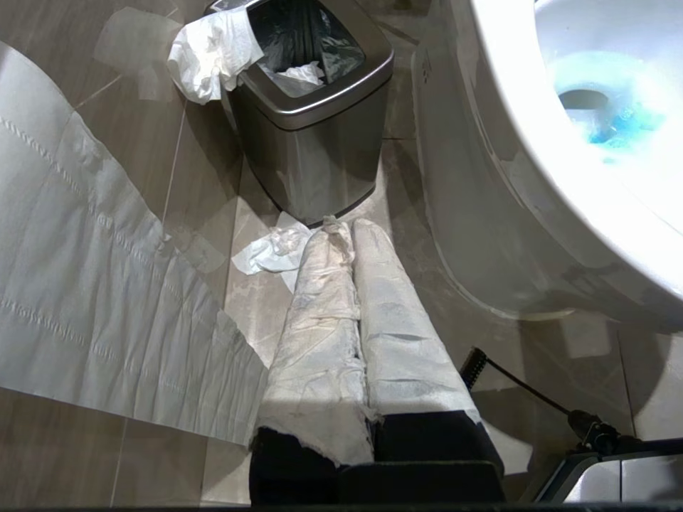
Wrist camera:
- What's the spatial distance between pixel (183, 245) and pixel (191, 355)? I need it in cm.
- 26.9 cm.
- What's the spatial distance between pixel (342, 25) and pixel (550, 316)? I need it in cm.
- 54.0 cm.
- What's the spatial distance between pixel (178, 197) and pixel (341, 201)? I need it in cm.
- 29.8 cm.
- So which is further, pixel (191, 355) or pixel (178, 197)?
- Pixel (178, 197).
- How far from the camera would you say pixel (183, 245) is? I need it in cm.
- 56.2 cm.
